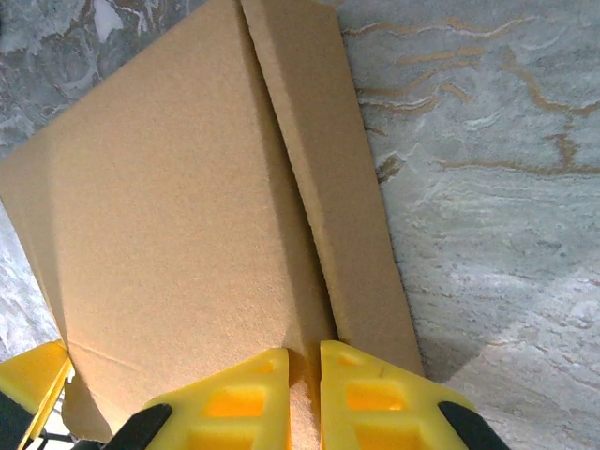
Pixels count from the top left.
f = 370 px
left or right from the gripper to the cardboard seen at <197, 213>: Left
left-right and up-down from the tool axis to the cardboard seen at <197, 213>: Left 3.1 centimeters / up 2.9 centimeters
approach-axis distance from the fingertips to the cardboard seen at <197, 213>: 2.9 centimeters
